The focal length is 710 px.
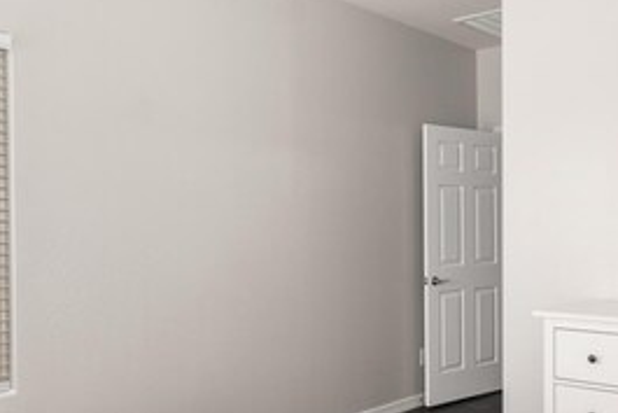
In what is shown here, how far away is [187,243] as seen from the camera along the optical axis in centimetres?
368

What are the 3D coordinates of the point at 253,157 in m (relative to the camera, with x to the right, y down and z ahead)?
(-0.27, -0.26, 3.94)

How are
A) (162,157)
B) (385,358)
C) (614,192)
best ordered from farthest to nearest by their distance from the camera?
(385,358) → (162,157) → (614,192)

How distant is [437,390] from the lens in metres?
4.70

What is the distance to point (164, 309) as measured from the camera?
3585 mm

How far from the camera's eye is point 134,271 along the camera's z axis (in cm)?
348

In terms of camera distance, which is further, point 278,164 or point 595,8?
point 278,164

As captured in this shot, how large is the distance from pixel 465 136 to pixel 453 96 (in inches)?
15.4

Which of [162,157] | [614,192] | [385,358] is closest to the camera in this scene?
[614,192]

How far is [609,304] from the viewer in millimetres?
2855

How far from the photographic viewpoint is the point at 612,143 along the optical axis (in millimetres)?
3006

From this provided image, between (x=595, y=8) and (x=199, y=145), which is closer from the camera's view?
(x=595, y=8)

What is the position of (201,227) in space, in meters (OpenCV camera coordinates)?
(-0.51, 0.11, 3.73)

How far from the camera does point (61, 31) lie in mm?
3274

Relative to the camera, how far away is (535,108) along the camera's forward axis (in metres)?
3.29

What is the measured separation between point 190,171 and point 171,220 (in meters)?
0.26

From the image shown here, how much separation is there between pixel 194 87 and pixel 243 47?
0.39 m

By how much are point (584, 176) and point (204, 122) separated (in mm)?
1899

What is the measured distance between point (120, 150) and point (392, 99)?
1.93 m

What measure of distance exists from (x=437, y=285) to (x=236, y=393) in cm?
156

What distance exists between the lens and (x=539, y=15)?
129 inches

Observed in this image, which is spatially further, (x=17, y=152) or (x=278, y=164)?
(x=278, y=164)

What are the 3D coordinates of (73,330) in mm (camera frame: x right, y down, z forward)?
(-977, 533, 3280)
